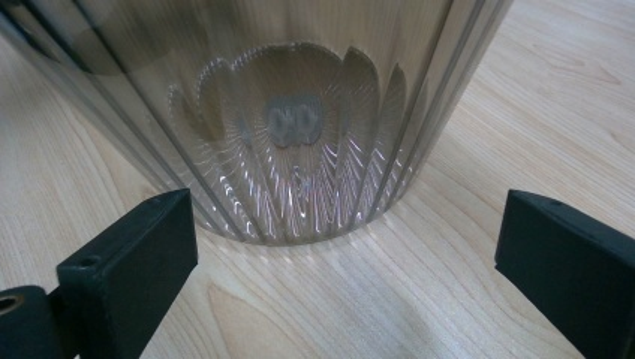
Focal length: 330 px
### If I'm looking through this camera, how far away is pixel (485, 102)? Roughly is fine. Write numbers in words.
two hundred thirteen millimetres

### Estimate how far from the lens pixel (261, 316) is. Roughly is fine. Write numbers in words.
one hundred forty-seven millimetres

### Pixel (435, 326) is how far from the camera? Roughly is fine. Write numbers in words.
one hundred forty-two millimetres

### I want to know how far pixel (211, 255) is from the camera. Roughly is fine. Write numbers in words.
one hundred sixty-four millimetres

